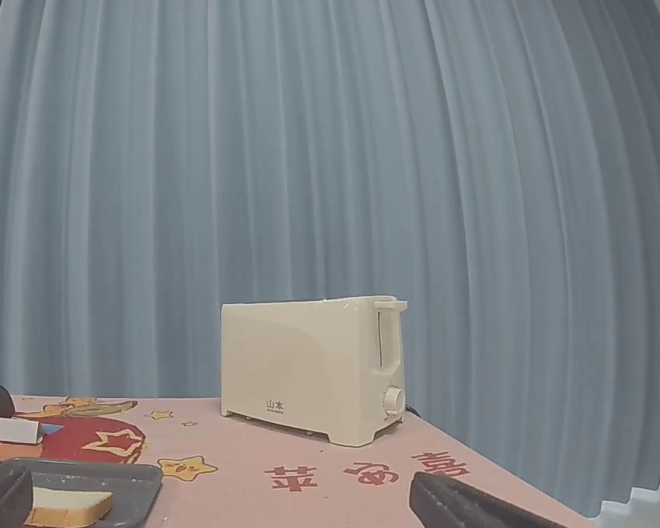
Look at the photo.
### Give the range difference of the spot at column 258, row 26 relative to the bread near column 71, row 508.
~1044 mm.

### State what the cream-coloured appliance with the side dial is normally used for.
Browning slices of bread

### Tell me how far it is between the spot at column 130, row 115 and the spot at column 484, row 121.
~1170 mm.

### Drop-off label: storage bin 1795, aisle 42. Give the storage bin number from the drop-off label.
The storage bin number is 1795.

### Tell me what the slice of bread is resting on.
The slice of bread is on a dark grey tray.

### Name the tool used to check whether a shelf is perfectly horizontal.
A spirit level

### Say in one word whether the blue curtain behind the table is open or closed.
Closed

